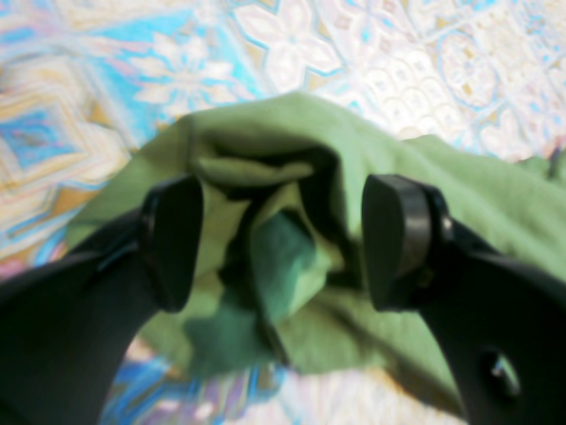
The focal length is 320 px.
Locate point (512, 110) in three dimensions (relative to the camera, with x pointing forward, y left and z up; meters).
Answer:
(0.329, -0.242, 0.107)

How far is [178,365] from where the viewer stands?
166mm

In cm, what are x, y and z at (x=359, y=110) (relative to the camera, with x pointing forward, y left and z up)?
(25.0, -6.0, 8.0)

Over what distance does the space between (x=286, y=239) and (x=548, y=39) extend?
1.509ft

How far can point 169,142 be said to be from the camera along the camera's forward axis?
17.2cm

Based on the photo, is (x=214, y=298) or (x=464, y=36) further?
(x=464, y=36)

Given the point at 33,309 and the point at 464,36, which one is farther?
the point at 464,36

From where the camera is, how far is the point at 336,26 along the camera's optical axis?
10.17 inches

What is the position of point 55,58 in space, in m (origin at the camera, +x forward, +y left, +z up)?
(0.177, 0.123, 0.084)

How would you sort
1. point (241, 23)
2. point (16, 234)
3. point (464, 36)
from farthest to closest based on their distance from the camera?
point (464, 36) > point (241, 23) > point (16, 234)

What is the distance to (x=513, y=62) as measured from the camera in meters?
0.348

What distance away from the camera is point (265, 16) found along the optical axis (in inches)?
9.23

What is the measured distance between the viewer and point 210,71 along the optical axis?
0.687ft

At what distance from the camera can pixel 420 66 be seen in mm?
287

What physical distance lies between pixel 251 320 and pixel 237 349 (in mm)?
17

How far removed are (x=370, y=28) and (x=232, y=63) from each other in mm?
136

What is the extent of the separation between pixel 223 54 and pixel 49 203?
0.450 feet

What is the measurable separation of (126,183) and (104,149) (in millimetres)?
25

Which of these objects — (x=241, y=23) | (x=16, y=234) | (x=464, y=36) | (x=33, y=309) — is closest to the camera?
(x=33, y=309)

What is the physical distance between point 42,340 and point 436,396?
0.795ft

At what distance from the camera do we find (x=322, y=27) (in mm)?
253

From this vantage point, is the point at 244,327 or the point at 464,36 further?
the point at 464,36

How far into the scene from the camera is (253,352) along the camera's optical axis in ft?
0.581
